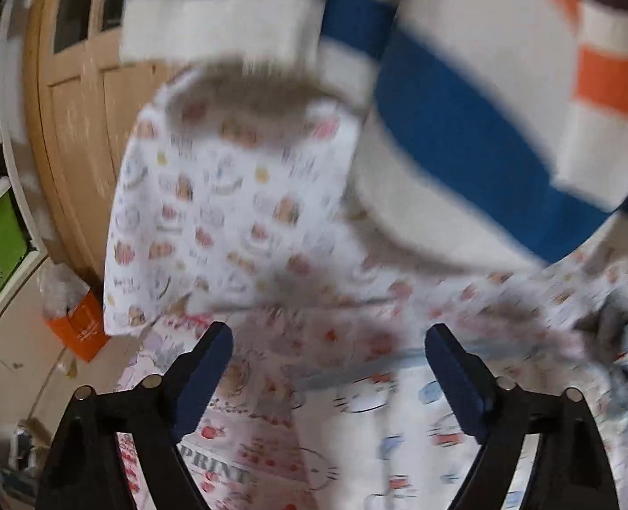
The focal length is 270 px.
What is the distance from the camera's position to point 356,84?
0.217m

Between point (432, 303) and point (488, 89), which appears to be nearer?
point (488, 89)

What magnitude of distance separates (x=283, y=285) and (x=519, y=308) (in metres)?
0.342

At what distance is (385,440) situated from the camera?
0.174 m

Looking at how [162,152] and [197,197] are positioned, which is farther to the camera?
[197,197]

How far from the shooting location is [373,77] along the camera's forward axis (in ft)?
0.680

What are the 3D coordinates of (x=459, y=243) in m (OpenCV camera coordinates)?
(0.110, -0.009, 0.185)

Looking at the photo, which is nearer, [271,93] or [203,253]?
[271,93]

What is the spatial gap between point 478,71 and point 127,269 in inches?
16.79

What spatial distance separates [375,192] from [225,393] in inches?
7.61

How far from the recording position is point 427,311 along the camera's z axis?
0.909ft

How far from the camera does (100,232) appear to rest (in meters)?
0.761

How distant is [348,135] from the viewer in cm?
23.6

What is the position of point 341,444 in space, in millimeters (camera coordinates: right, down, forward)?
(19, 146, 173)

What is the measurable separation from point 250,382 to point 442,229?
0.192m

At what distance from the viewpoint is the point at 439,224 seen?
0.180 meters

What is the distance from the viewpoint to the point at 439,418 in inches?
7.37

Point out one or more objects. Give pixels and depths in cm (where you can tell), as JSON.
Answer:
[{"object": "orange box", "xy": [81, 328]}, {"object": "wooden door", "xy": [79, 132]}, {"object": "printed white cloth", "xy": [222, 212], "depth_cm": 32.8}]
